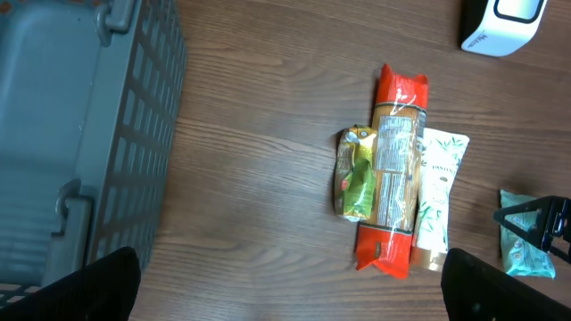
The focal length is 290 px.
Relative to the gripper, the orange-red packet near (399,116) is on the right.
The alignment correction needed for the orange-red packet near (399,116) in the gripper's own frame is 6.4 inches right and 2.1 inches down.
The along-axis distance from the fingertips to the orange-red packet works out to 13.2 inches.
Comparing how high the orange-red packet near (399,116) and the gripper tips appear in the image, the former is higher.
